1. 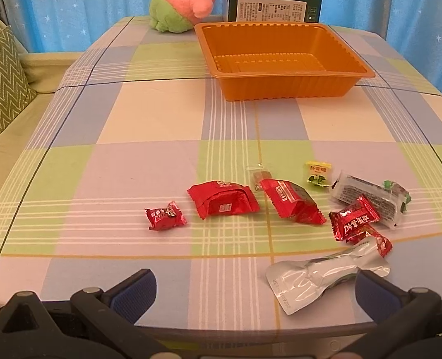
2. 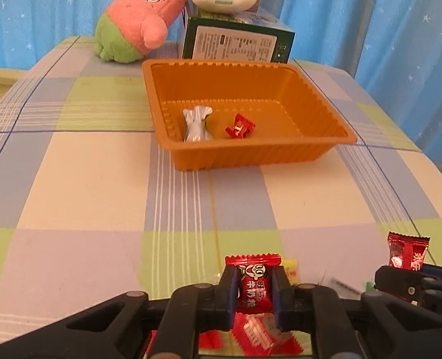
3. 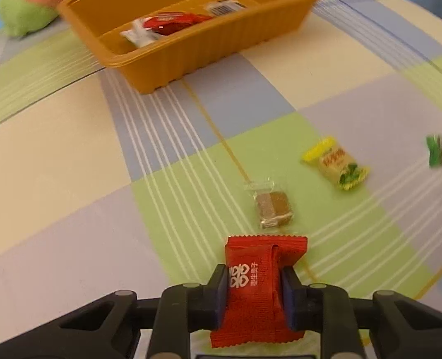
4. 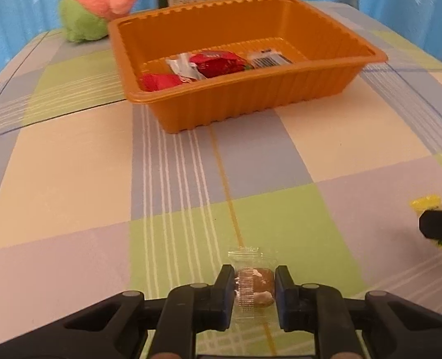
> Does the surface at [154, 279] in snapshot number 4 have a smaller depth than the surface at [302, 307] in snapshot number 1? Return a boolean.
True
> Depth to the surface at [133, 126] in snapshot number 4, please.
305 mm
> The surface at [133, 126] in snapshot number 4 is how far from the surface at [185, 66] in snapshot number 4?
90 mm
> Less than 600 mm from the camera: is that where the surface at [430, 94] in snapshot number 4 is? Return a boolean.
True
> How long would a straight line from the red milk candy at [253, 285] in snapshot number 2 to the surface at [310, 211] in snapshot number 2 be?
255 mm
